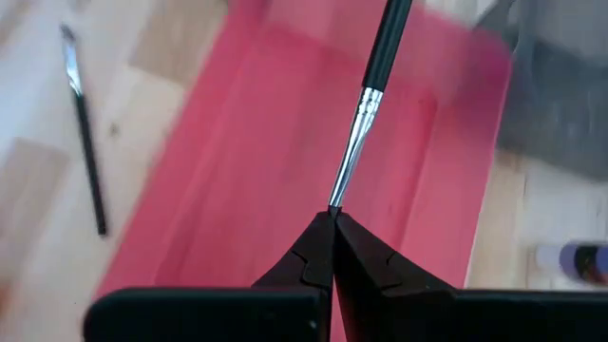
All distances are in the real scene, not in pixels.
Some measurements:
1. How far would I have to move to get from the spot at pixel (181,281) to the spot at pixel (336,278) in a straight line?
About 159 millimeters.
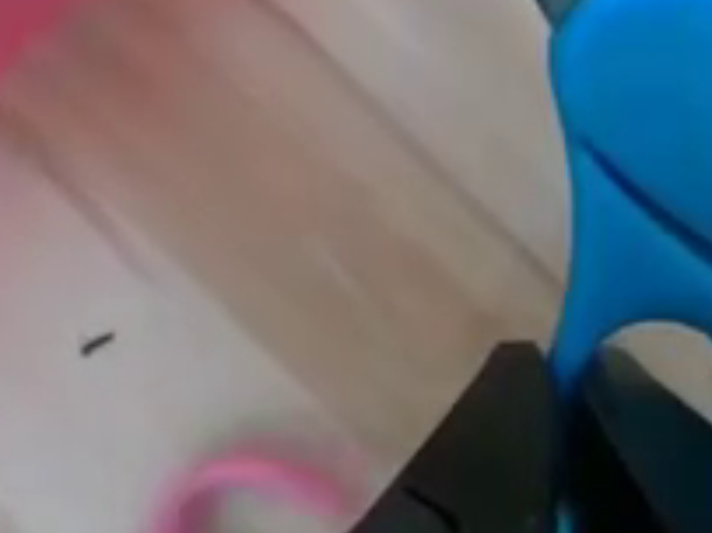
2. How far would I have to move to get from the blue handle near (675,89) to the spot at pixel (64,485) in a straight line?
About 111 millimeters.
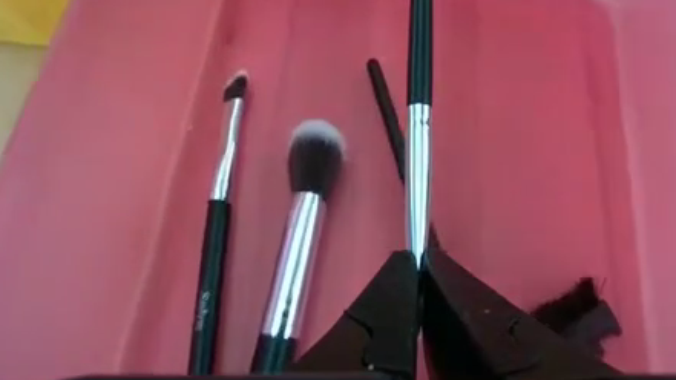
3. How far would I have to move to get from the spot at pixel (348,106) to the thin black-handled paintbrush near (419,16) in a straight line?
About 79 millimeters.
